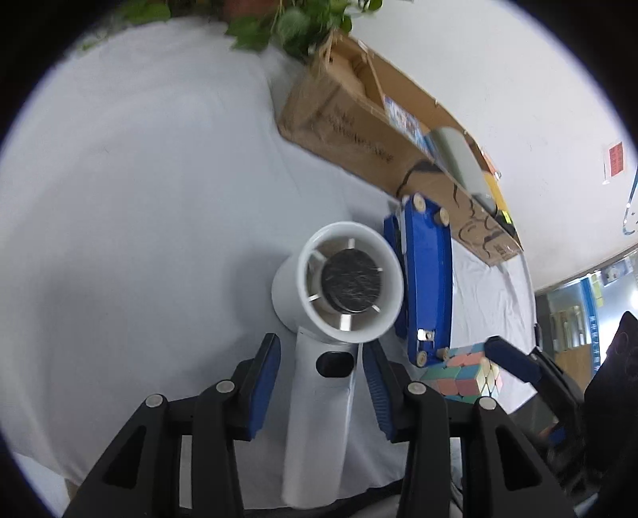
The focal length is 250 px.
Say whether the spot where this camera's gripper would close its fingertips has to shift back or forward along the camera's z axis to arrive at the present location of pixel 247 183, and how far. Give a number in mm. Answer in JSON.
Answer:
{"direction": "forward", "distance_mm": 32}

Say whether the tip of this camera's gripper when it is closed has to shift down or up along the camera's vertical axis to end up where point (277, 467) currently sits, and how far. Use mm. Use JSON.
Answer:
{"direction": "down", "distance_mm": 77}

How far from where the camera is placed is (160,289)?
0.111 metres

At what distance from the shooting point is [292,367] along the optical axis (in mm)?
137

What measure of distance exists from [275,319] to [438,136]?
0.343 meters

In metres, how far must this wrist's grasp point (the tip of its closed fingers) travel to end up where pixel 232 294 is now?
0.054

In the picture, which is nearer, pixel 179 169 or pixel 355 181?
pixel 179 169

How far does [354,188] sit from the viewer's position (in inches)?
8.87

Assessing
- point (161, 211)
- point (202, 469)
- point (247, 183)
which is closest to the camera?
point (202, 469)

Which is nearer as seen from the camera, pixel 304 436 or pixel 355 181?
pixel 304 436

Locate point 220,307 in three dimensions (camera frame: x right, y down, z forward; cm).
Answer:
(-5.4, 1.9, 12.7)

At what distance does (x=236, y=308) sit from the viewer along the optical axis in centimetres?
13.1

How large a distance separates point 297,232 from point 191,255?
7.5cm

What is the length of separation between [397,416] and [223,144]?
0.202 metres

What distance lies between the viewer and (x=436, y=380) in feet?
0.522

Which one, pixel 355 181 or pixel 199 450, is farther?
pixel 355 181

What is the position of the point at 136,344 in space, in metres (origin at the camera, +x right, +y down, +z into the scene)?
(-0.092, 0.036, 0.095)

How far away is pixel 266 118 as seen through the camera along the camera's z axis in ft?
0.653

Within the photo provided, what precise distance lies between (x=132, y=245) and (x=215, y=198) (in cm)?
6.2

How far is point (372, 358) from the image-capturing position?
0.101 m

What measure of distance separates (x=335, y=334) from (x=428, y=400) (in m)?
0.048

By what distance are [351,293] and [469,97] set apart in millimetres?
764

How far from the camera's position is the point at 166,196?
0.418ft

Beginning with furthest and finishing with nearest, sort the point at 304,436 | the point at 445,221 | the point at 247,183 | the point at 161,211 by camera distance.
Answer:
the point at 445,221 > the point at 247,183 > the point at 161,211 > the point at 304,436

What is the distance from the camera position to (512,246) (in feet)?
1.053

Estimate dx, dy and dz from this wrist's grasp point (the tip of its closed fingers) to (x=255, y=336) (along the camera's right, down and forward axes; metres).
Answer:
(-0.036, 0.001, 0.001)

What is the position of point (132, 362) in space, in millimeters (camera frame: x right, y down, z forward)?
(-93, 44, 90)
